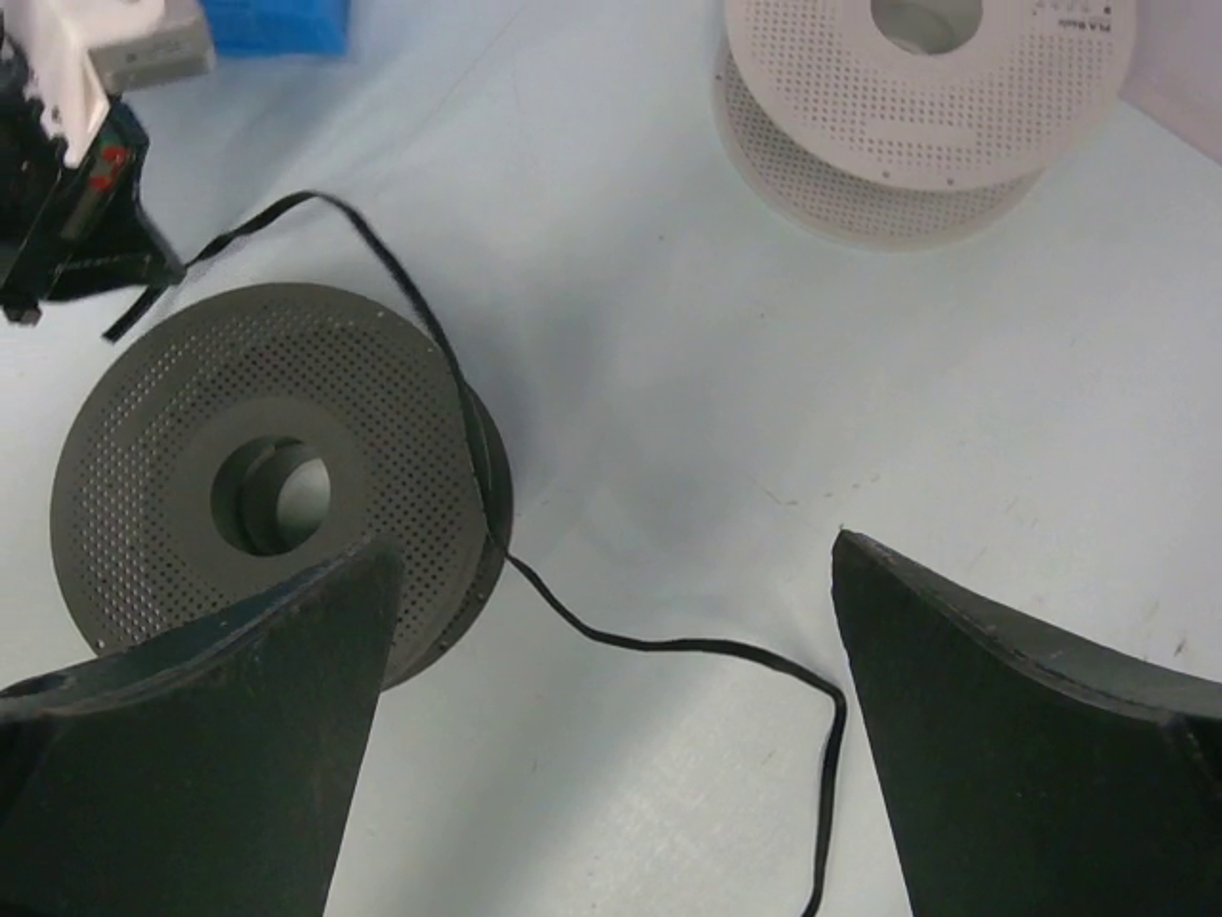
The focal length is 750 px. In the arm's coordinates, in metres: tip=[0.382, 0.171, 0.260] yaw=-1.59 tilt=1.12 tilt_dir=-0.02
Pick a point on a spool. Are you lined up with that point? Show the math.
Spool: at (191, 411)
Where the gripper would land if lowered straight down: (626, 605)
Error right in the picture: about -0.196 m
Error up in the picture: about 0.084 m
Picture right, in the arm's axes = (cos(yaw), sin(yaw)) = (cos(-1.59), sin(-1.59)) = (-0.019, -1.000)
Picture up, in the arm's axes = (-sin(yaw), cos(yaw)) = (1.000, -0.019)
Move = error right * picture right + error up * picture up = -0.196 * (-0.019, -1.000) + 0.084 * (1.000, -0.019) = (0.088, 0.194) m
Goal = tip + move = (0.382, 0.171) + (0.088, 0.194) = (0.470, 0.365) m
Length of the move = sqrt(0.088^2 + 0.194^2) = 0.213 m
Lined up (within 0.02 m)? 0.213 >= 0.02, so no
